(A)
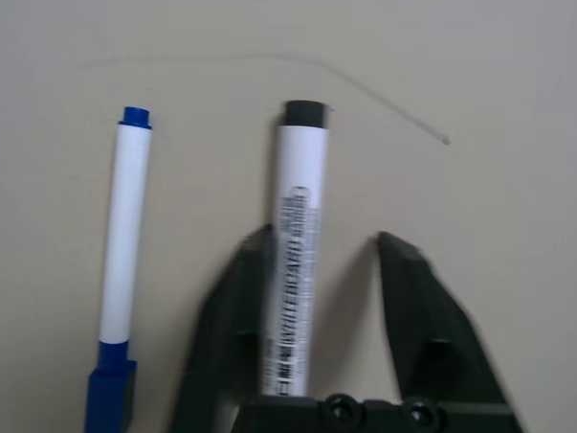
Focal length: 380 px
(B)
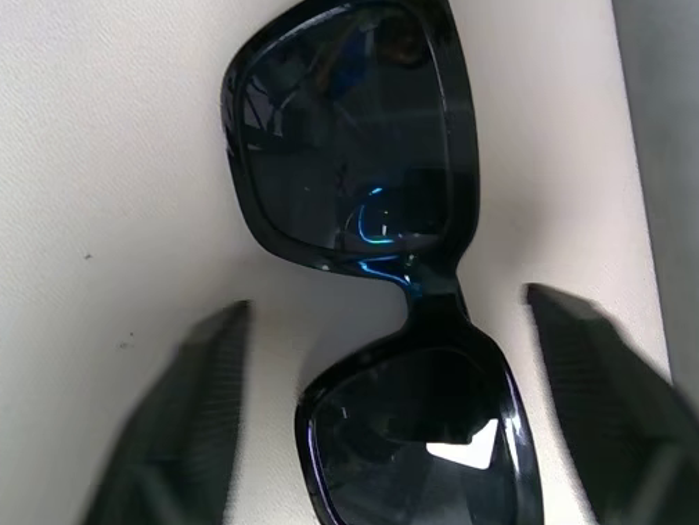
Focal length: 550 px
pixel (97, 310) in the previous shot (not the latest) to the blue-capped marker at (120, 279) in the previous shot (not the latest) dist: 1.4 cm
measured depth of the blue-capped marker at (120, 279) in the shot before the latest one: 12.1 cm
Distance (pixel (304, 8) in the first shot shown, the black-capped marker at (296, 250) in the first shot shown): 7.7 cm
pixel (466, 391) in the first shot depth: 7.0 cm
